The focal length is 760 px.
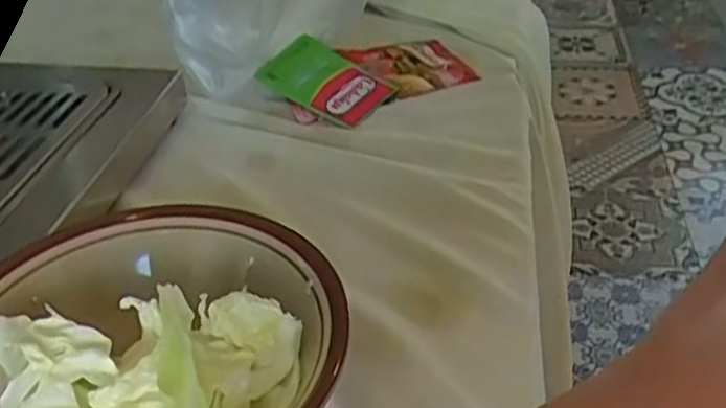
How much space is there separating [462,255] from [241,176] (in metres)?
0.165

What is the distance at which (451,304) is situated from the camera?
406mm

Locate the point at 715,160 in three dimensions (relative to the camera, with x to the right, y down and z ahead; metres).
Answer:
(0.801, -0.099, 1.731)

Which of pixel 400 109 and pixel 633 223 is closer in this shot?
pixel 400 109

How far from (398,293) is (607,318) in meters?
1.078

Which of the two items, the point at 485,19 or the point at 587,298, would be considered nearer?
the point at 485,19

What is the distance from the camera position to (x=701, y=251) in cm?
149.3

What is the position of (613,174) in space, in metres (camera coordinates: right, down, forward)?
(0.579, -0.069, 1.758)

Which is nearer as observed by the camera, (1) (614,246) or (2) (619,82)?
(1) (614,246)

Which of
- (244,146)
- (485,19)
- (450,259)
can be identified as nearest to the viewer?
(450,259)

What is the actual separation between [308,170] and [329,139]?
52 millimetres

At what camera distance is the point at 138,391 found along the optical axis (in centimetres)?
29.5

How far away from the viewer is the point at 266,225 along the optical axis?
0.383 m

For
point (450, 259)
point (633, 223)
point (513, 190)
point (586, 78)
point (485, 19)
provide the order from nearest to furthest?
point (450, 259)
point (513, 190)
point (485, 19)
point (633, 223)
point (586, 78)

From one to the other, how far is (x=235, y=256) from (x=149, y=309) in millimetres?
66

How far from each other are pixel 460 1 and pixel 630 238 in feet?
3.402

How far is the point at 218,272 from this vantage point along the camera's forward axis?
37.0 cm

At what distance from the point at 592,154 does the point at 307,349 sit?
1651 mm

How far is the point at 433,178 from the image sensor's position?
1.589 ft

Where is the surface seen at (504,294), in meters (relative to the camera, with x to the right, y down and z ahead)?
(0.076, 0.048, 0.406)

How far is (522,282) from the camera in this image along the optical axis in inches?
16.40

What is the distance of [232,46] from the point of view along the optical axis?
0.546m

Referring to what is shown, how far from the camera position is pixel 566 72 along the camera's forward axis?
209.8cm
